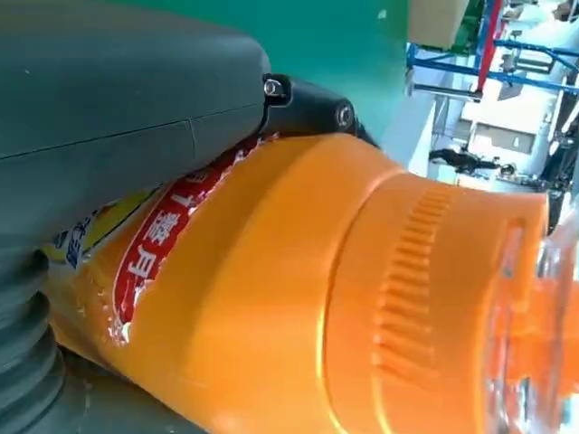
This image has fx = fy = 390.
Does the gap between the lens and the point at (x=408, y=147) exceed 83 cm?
yes
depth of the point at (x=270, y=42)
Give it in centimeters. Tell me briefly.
The point at (x=270, y=42) has a depth from the camera of 43.4 cm.
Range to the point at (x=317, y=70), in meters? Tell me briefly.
The point at (x=317, y=70) appears at a camera distance of 0.565 m.
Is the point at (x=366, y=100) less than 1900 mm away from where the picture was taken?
yes
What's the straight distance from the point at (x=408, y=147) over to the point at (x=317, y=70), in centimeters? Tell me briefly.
As the crow flies, the point at (x=408, y=147) to the point at (x=317, y=70) is 145.1 cm.
